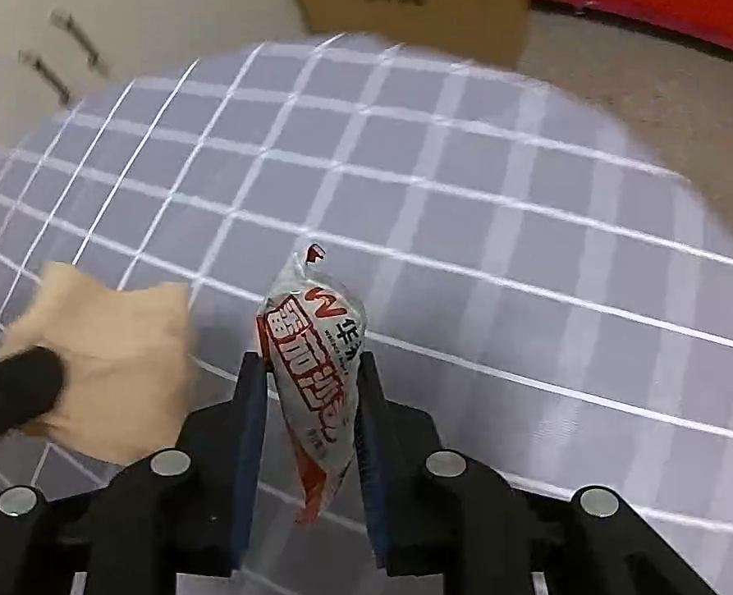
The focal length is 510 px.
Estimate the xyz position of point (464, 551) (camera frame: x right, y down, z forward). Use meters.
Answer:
(0.014, 0.035, 0.062)

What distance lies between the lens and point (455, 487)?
2.94 inches

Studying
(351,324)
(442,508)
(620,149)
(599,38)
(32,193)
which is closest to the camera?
(442,508)

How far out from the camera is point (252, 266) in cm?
20.5

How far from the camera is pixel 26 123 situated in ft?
1.667

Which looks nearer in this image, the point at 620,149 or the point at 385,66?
the point at 620,149

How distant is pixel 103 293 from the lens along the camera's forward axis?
12.8 centimetres

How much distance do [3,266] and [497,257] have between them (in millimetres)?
259

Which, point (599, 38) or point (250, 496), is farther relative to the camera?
point (599, 38)

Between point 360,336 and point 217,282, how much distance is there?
0.351ft

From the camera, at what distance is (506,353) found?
17.4cm

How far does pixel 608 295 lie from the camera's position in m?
0.173

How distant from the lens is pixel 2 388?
95 mm

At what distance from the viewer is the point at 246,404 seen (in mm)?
95

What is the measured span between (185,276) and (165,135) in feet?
0.289

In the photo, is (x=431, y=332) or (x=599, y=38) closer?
(x=431, y=332)

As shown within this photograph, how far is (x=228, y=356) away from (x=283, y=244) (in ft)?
0.167

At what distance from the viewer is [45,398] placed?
0.107 m

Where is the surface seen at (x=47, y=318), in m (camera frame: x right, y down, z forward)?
(-0.087, 0.008, 0.120)

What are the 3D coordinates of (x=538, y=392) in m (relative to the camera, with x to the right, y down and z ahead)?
(0.060, 0.034, 0.167)

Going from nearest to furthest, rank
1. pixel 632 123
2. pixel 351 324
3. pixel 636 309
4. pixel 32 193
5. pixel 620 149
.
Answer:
pixel 351 324, pixel 636 309, pixel 620 149, pixel 32 193, pixel 632 123

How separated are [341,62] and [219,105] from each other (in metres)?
0.068
